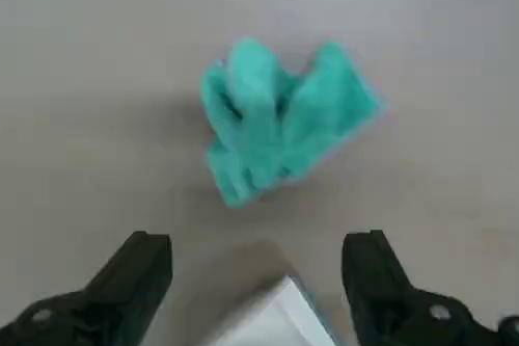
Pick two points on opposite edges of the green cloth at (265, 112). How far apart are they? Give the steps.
True span: about 12.2 cm
Edges: (208, 151), (347, 57)
Apparent span = sqrt((347 - 208)^2 + (151 - 57)^2) = 168 px
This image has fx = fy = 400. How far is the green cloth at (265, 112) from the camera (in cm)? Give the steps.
Distance from the camera = focal length * true span / apparent span = 400 * 12.2 / 168 = 29.0 cm
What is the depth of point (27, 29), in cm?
31.1
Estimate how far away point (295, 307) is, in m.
0.34
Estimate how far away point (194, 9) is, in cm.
30.7
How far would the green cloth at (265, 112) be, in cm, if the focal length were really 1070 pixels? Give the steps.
Distance from the camera = focal length * true span / apparent span = 1070 * 12.2 / 168 = 77.7 cm
